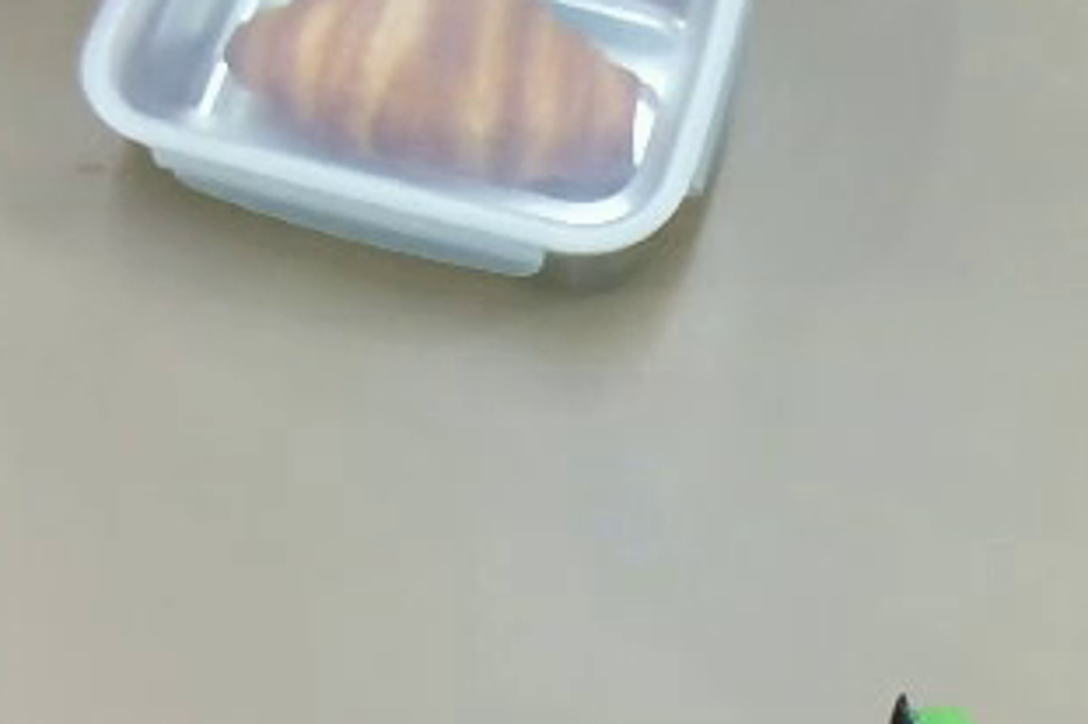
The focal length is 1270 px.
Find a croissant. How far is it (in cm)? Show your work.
Pixel: (446, 71)
Edge pixels: (240, 28), (635, 103)
Size in the image = √((635 − 240)² + (103 − 28)²) = 402 px
Actual size ≈ 13.5 cm
Depth = focal length × actual size ÷ size in the image = 1270 × 13.5 ÷ 402 = 42.6 cm
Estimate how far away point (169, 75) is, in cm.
41.3
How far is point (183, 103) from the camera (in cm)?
42.1
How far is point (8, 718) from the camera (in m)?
0.380
